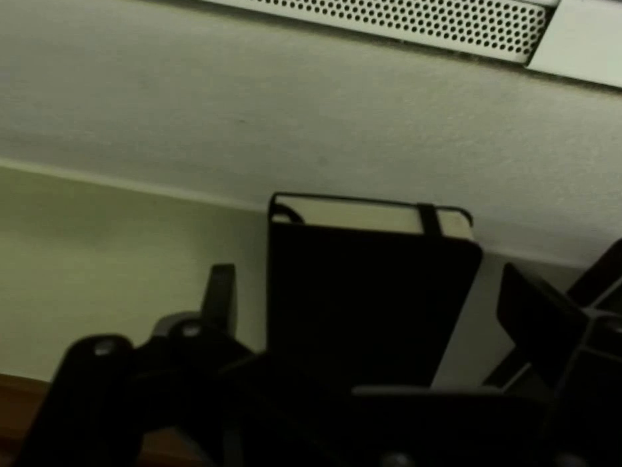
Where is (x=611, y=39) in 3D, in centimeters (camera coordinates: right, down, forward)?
(17.8, -11.6, 30.4)

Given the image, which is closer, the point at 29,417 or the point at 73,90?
the point at 73,90

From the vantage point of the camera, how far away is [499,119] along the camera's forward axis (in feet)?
0.873

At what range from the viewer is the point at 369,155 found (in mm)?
212

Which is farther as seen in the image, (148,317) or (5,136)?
(148,317)

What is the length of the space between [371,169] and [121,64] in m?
0.132

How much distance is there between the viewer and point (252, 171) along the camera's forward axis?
0.611ft

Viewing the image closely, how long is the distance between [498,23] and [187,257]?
242 mm

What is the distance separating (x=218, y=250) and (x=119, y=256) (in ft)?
0.133

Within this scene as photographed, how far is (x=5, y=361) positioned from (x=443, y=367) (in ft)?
0.709

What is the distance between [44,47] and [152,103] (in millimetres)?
72

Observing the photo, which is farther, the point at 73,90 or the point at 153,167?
the point at 73,90

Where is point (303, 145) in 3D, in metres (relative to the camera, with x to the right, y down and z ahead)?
(-0.004, -0.037, 0.208)

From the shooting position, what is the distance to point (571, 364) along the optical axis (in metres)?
0.099

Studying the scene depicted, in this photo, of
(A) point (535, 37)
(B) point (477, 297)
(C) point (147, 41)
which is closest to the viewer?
(B) point (477, 297)

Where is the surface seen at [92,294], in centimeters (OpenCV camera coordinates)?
(-9.4, 2.6, 20.4)

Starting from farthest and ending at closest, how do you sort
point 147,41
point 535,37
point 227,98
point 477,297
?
point 535,37, point 147,41, point 227,98, point 477,297

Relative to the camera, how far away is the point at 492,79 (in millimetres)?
308

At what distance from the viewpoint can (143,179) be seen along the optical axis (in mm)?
169

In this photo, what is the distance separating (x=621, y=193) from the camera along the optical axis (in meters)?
0.229

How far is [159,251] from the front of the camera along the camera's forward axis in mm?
185

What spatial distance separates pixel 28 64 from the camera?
214 millimetres

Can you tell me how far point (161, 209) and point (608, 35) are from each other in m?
0.285
